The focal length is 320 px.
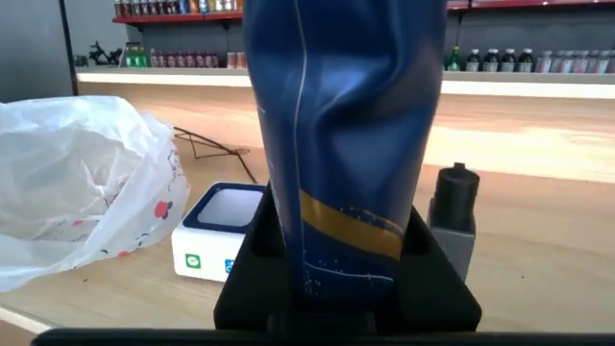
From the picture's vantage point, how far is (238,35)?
197.3cm

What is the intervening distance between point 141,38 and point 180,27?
323 millimetres

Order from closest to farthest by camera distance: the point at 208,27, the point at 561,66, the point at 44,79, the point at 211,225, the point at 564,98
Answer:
the point at 211,225, the point at 564,98, the point at 44,79, the point at 561,66, the point at 208,27

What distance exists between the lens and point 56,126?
18.28 inches

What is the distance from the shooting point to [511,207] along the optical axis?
1.486 ft

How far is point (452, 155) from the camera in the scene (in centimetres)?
57.7

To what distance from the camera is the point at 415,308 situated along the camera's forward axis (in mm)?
67

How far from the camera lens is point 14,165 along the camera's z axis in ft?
1.518

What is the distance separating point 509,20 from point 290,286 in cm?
196.7

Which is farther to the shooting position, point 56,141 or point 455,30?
point 455,30

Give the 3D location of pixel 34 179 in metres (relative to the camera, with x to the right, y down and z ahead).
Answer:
(-0.427, 0.005, 0.491)

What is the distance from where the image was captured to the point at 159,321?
0.298 meters

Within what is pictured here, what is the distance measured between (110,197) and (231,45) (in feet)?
5.680

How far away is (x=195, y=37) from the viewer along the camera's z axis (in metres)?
2.052

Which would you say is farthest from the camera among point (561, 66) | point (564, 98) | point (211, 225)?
point (561, 66)

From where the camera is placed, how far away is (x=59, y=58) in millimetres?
702

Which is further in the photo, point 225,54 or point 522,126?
point 225,54

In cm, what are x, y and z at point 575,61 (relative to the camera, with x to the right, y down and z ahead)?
(121.7, -51.8, 139.1)

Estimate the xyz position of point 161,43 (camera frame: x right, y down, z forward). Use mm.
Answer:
(-978, -902, 2124)

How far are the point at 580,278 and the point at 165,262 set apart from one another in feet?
1.510

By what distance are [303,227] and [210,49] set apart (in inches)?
89.13

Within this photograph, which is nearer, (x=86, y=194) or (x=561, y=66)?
(x=86, y=194)

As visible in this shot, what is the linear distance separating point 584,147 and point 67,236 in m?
0.782
